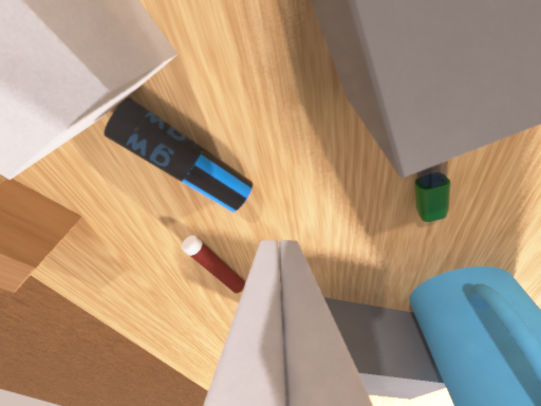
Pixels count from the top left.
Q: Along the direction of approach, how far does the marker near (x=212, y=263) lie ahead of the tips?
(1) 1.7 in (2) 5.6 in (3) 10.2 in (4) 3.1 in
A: (1) 1.7 in
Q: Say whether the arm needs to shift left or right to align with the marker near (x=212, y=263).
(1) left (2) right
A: (1) left
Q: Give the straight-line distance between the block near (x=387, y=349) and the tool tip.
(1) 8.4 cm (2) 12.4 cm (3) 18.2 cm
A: (3) 18.2 cm
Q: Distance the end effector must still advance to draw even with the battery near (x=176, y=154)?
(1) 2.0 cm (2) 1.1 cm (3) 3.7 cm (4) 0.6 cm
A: (3) 3.7 cm
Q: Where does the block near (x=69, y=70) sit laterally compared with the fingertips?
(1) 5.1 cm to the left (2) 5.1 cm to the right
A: (1) 5.1 cm to the left
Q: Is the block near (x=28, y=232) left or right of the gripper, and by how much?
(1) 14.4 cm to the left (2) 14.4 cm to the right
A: (1) 14.4 cm to the left
